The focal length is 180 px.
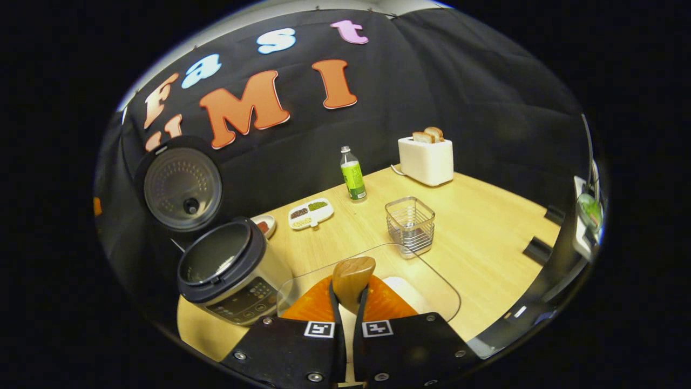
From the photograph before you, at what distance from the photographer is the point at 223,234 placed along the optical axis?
302mm

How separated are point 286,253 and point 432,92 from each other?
1.113 m

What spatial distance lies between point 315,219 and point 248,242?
12.55 inches

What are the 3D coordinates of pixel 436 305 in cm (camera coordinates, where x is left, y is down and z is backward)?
(-14.7, 19.8, -20.2)

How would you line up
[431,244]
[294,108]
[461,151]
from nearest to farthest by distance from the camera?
[431,244]
[294,108]
[461,151]

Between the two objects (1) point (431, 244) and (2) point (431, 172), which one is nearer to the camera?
(1) point (431, 244)

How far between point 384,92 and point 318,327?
940 millimetres

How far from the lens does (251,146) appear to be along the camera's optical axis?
0.625 meters

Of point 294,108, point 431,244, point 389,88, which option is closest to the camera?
point 431,244

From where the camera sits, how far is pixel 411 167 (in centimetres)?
60.7

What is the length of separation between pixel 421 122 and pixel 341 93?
1.566 feet

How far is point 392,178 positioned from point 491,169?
0.564 m

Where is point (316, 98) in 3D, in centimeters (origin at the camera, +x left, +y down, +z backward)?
(13.2, -49.2, -62.9)

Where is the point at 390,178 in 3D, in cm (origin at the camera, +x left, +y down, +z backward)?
(-19.5, -10.1, -74.1)

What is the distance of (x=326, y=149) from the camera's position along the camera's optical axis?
754 mm

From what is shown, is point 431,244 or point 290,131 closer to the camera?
point 431,244

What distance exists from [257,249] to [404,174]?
2.148ft

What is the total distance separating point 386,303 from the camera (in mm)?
89

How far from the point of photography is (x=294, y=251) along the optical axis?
0.450 meters

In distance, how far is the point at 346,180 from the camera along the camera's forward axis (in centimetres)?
57.7

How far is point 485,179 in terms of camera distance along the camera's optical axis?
0.708 m

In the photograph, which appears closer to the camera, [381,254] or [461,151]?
[381,254]

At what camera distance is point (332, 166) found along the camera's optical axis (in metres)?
0.803
